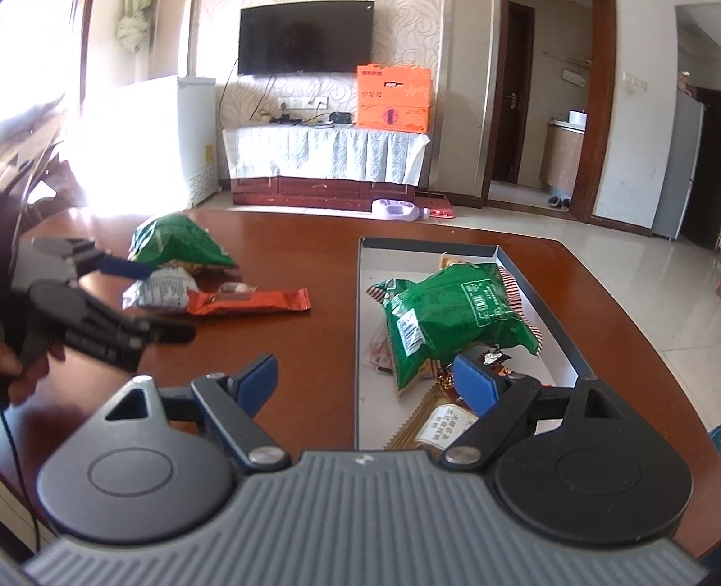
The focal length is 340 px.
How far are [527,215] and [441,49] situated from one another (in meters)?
1.365

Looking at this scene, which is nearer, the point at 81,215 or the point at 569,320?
the point at 569,320

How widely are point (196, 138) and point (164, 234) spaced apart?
6.569 ft

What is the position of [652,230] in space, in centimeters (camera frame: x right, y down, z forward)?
(277.3, -47.5, 233.3)

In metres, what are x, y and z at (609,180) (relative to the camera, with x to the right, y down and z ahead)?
(2.028, -0.832, 2.172)

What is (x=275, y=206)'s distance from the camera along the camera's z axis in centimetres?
205.8

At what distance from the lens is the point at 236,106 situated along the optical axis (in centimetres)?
212.3

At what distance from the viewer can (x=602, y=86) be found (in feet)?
6.054

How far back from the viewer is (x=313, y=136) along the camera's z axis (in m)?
1.806

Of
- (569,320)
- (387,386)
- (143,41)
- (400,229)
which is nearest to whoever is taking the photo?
(387,386)

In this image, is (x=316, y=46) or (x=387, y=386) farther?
(x=316, y=46)

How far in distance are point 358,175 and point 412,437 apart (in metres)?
1.868

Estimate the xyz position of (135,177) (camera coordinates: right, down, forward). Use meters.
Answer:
(-1.530, -0.679, 1.765)

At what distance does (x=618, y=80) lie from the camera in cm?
174.3

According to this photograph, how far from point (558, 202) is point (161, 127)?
3.206 meters

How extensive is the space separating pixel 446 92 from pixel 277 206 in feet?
4.472

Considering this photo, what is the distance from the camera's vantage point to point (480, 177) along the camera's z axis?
223.8 cm

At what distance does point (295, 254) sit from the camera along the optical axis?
0.428 meters

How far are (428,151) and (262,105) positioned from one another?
4.091ft

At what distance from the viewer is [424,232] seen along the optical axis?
1.716ft

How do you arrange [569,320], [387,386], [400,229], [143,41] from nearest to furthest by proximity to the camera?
[387,386], [569,320], [400,229], [143,41]

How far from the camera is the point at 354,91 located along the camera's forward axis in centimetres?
204.8

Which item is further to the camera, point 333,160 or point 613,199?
point 613,199
